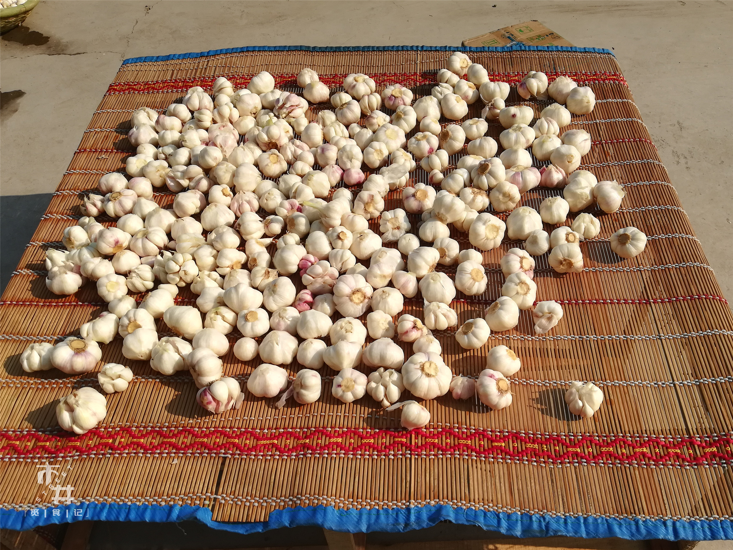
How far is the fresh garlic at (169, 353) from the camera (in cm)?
73.5
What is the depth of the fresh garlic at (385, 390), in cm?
75.2
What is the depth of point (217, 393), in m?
0.733
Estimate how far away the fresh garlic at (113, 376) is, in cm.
78.4
